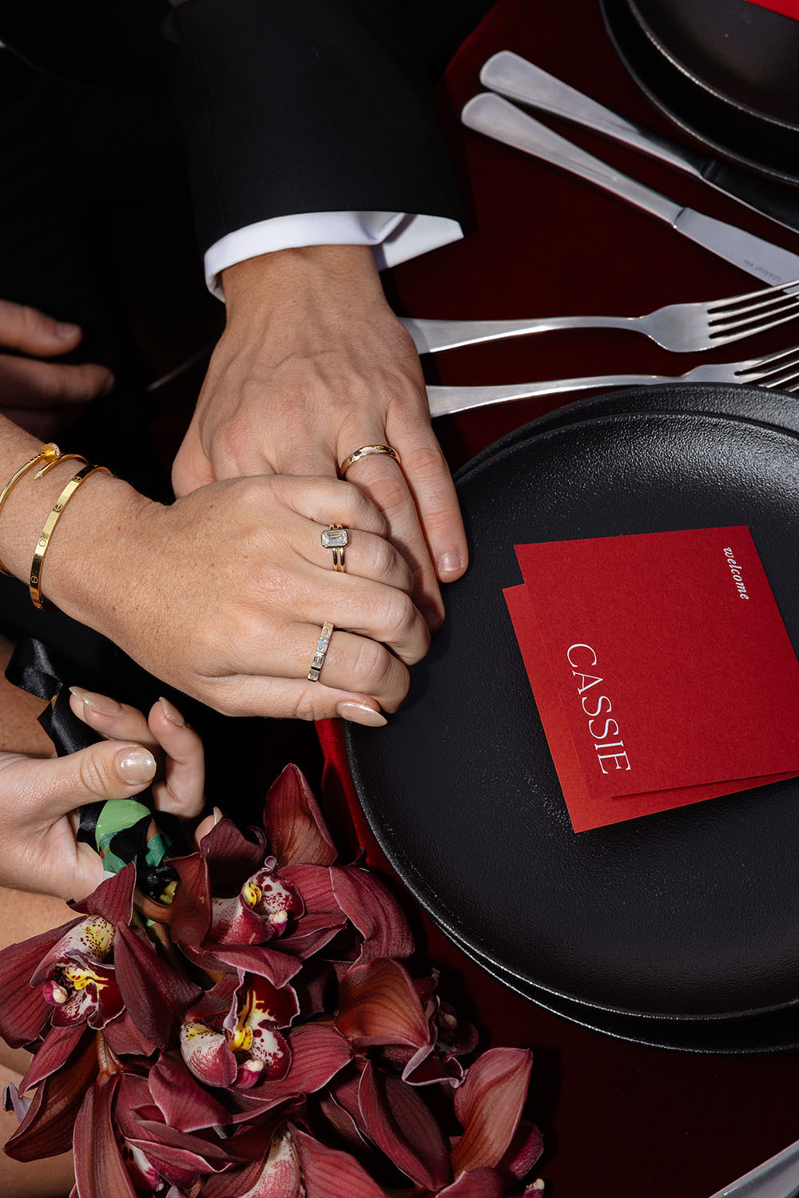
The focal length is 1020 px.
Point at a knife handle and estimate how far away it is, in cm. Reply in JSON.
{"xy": [578, 108], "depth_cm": 41.4}
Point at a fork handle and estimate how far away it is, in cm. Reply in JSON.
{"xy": [526, 390], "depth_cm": 39.1}
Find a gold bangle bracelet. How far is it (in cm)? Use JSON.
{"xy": [49, 531], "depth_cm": 38.8}
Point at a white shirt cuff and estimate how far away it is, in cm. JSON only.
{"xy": [332, 232], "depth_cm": 42.1}
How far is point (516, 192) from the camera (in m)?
0.42
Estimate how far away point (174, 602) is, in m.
0.36
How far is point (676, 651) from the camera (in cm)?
34.1
